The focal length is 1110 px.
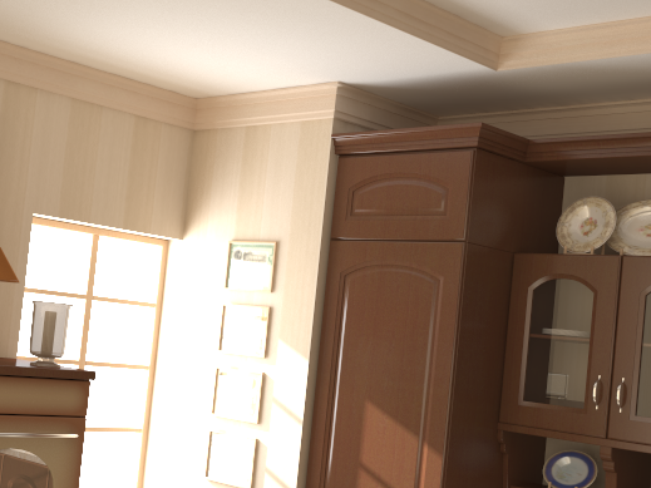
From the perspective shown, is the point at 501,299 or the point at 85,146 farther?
the point at 85,146

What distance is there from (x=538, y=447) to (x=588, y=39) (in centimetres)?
148

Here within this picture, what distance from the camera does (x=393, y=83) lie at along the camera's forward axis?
415 centimetres

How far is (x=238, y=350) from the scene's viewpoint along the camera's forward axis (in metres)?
4.40

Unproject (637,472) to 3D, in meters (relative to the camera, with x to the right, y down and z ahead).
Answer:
(1.04, 0.77, 3.84)

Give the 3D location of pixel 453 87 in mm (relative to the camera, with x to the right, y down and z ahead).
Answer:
(459, -567, 4127)

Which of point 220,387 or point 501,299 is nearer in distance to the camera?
point 501,299

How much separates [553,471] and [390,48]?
5.20ft

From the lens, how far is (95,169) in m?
4.36

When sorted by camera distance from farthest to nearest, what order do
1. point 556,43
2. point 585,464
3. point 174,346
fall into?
point 174,346
point 585,464
point 556,43

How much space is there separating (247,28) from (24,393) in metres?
1.39

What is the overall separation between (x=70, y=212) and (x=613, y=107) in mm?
2059

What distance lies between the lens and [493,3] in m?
3.46

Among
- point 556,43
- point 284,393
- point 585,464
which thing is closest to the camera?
point 556,43

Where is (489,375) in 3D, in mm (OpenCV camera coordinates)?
(566, 459, 3937)

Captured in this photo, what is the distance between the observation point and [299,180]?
4304mm

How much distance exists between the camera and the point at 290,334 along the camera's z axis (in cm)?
423

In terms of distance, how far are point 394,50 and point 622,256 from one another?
1.01m

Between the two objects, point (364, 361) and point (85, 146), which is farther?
point (85, 146)

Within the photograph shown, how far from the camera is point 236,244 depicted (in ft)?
14.7

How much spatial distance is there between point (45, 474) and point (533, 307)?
177 cm

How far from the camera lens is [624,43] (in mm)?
3548

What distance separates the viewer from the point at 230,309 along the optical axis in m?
4.46
